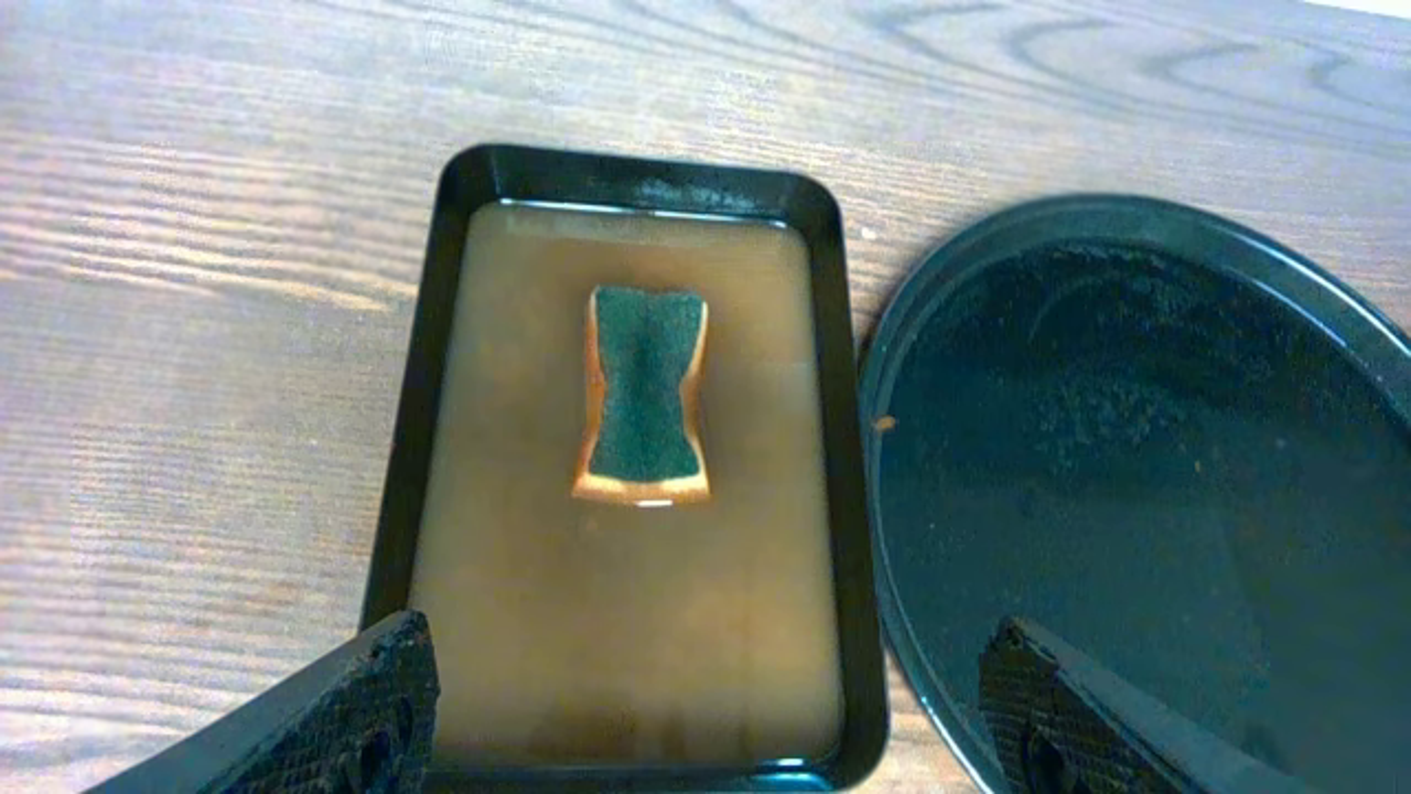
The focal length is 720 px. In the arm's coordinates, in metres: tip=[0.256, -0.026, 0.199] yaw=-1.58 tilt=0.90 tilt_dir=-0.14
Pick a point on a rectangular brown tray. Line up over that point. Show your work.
Rectangular brown tray: at (640, 640)
Where the gripper would land: (623, 704)
Offset right in the picture ≈ 0.006 m
Offset up in the picture ≈ 0.024 m
Picture right, in the arm's axes = (cos(yaw), sin(yaw)) = (cos(-1.58), sin(-1.58)) = (-0.009, -1.000)
Picture up, in the arm's axes = (-sin(yaw), cos(yaw)) = (1.000, -0.009)
Move = offset right × picture right + offset up × picture up = 0.006 × (-0.009, -1.000) + 0.024 × (1.000, -0.009) = (0.024, -0.006) m
Target = tip + move = (0.256, -0.026) + (0.024, -0.006) = (0.280, -0.032) m
Distance to move = √(0.024² + (-0.006)²) = 0.025 m
Lined up already (within 0.02 m)? 0.025 ≥ 0.02, so no
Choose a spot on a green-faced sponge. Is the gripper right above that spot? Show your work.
Green-faced sponge: at (642, 391)
Where the gripper would land: (623, 704)
Offset right in the picture ≈ 0.000 m
Offset up in the picture ≈ 0.120 m
Picture right, in the arm's axes = (cos(yaw), sin(yaw)) = (cos(-1.58), sin(-1.58)) = (-0.009, -1.000)
Picture up, in the arm's axes = (-sin(yaw), cos(yaw)) = (1.000, -0.009)
Move = offset right × picture right + offset up × picture up = 0.000 × (-0.009, -1.000) + 0.120 × (1.000, -0.009) = (0.120, -0.001) m
Target = tip + move = (0.256, -0.026) + (0.120, -0.001) = (0.376, -0.027) m
Distance to move = √(0.120² + (-0.001)²) = 0.120 m
Lined up (within 0.02 m)? 0.120 ≥ 0.02, so no
